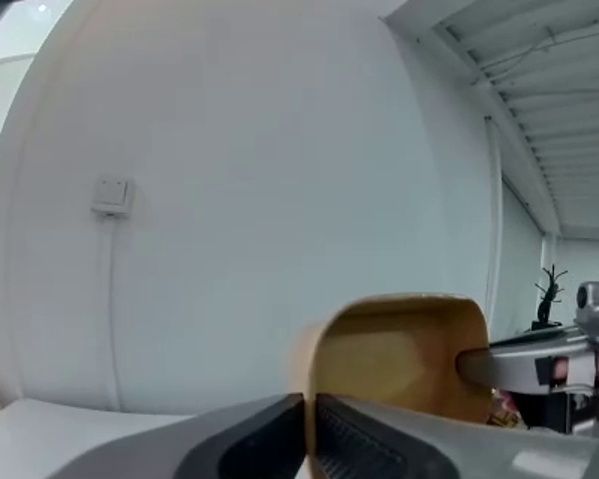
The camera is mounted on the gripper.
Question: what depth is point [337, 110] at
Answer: about 70.6 cm

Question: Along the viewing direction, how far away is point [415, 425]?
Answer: about 5.6 cm

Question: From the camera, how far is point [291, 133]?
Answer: about 62.9 cm

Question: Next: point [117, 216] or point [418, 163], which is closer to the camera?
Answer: point [117, 216]

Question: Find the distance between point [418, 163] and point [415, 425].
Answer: about 102.0 cm

